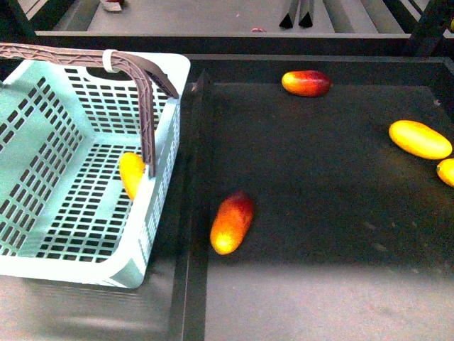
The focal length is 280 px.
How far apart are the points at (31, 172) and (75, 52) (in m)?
0.30
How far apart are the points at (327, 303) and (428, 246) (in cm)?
21.2
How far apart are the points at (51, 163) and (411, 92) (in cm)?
94.4
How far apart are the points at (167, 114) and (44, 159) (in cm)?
30.2
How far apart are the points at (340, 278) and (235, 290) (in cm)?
17.4
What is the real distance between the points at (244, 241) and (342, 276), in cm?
17.1
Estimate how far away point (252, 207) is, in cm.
49.0
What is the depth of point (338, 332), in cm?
41.0
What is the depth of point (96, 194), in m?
0.55
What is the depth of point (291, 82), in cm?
68.1
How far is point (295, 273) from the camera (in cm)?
45.6
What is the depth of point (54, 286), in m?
0.45
